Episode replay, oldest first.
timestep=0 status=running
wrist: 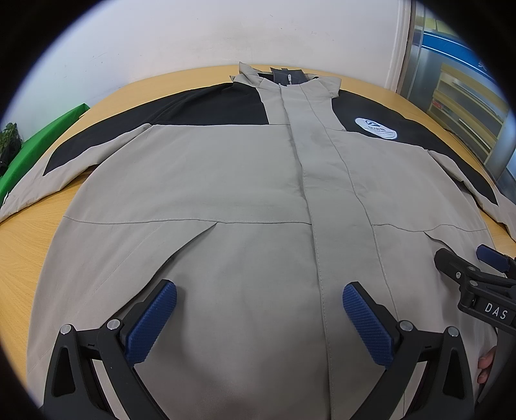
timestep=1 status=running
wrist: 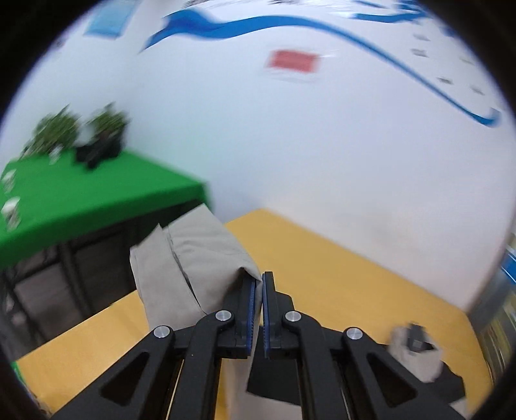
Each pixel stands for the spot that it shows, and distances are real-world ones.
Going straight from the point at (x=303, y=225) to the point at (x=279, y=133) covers 45.4 centimeters.
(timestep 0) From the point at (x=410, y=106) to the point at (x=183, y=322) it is 92.3 centimeters.
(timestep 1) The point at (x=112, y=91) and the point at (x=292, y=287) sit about 208.5 centimeters from each other.
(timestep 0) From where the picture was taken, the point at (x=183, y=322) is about 10.1 centimeters away.
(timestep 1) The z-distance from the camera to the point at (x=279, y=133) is 87.5 centimeters.
